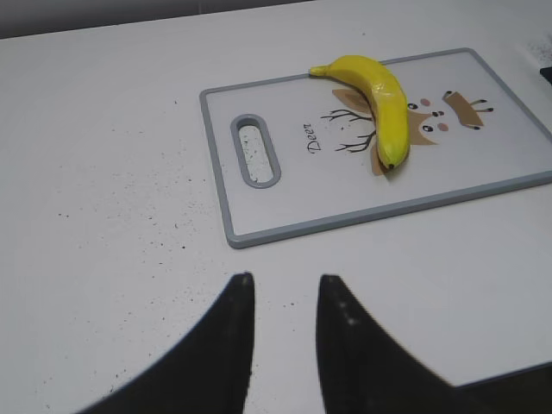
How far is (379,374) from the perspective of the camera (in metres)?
0.072

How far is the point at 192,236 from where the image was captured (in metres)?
0.404

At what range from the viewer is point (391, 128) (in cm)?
43.9

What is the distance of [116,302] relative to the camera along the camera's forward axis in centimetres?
36.5

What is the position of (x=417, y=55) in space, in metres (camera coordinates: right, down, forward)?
(0.184, -0.184, 0.564)

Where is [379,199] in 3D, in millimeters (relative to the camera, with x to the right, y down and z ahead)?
(100, 5, 423)

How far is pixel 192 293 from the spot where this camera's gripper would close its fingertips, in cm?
26.6

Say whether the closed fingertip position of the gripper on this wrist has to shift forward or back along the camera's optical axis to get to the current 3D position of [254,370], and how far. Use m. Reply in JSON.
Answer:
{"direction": "forward", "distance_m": 0.210}

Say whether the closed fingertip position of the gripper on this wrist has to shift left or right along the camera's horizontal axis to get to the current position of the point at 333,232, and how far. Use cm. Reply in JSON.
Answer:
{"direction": "right", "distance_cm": 5.0}

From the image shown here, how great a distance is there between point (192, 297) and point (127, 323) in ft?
0.184

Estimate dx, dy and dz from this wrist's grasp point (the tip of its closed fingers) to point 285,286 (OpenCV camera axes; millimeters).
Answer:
(4, 49, 252)

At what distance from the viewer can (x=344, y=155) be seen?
18.10 inches

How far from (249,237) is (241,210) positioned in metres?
0.035

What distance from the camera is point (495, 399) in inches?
12.54

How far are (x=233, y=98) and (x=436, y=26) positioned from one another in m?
0.321

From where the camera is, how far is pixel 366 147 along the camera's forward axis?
467 mm

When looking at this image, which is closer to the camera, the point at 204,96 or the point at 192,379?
the point at 192,379

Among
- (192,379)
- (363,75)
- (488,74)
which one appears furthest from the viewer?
(488,74)

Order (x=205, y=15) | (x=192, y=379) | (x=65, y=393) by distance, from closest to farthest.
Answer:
(x=192, y=379) < (x=65, y=393) < (x=205, y=15)

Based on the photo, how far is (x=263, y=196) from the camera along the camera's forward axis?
42.8cm

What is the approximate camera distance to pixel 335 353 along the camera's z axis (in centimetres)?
9.2

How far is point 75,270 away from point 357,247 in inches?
10.12

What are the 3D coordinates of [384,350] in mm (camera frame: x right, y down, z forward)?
(20, 29, 80)

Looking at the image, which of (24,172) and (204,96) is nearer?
(24,172)

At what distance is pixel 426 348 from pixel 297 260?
12.7cm

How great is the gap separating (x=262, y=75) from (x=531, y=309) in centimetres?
39.2
